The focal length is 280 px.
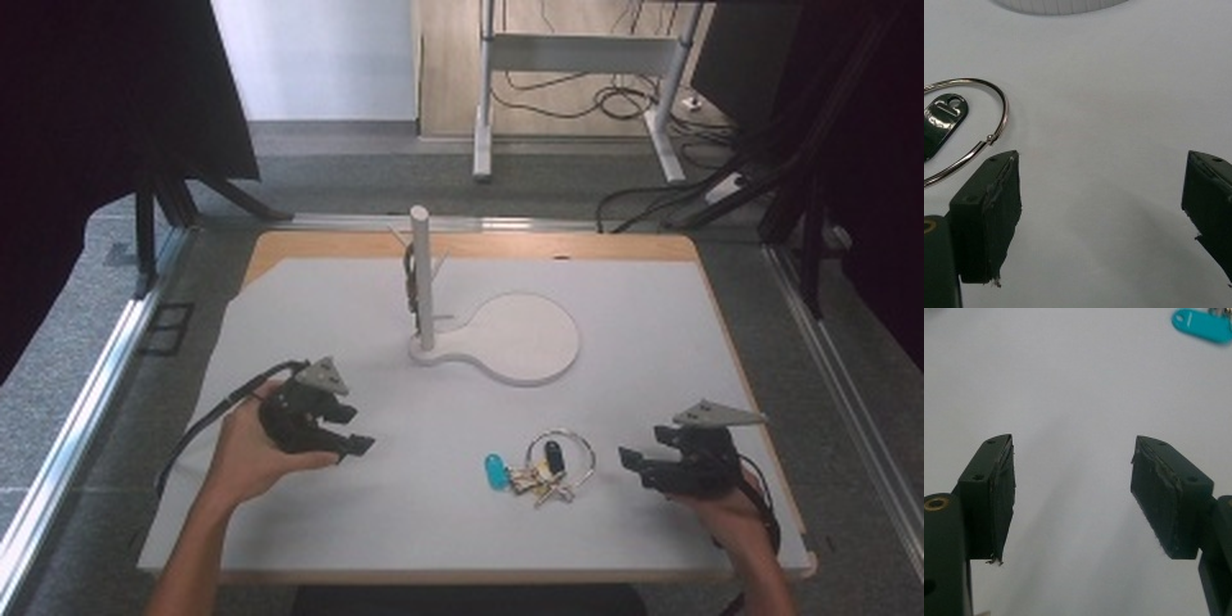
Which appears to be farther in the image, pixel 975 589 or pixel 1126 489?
pixel 1126 489

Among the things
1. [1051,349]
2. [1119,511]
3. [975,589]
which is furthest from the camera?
[1051,349]

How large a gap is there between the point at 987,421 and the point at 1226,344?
0.185 metres

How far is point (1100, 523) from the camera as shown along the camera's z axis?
16.7cm

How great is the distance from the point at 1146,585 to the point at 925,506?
0.135 m

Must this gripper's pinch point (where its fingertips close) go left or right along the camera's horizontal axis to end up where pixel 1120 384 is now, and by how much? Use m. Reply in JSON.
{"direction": "right", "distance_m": 0.033}

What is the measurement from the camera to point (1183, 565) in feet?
0.553

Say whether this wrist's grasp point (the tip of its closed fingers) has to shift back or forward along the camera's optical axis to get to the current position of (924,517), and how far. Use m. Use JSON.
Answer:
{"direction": "back", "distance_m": 0.042}

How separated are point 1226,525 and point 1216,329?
19.3 cm

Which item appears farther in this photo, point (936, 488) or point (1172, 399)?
point (1172, 399)

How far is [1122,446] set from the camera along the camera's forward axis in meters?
0.183

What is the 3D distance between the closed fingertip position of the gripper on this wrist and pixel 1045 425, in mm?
75

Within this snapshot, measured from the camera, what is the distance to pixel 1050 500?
6.55 inches

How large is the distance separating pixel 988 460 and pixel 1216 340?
0.202 metres

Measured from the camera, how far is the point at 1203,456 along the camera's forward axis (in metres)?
0.189

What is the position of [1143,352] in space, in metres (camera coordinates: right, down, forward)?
(0.047, -0.079, 0.205)

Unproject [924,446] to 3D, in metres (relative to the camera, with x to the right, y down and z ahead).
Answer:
(-0.094, -0.010, 0.163)

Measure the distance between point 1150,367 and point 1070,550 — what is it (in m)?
0.136

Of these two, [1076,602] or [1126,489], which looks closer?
[1076,602]

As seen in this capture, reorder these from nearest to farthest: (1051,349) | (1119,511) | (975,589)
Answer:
(975,589), (1119,511), (1051,349)

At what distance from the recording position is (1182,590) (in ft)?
0.540

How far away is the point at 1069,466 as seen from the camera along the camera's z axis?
0.174 meters

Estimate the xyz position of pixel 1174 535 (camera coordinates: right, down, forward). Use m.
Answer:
(0.028, 0.021, 0.083)

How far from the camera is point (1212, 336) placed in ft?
0.695

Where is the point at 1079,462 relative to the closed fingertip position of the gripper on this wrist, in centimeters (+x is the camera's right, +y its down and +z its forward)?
(0.5, 0.5, 6.8)

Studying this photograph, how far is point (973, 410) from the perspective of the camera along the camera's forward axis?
174mm

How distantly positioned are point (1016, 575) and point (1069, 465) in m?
0.071
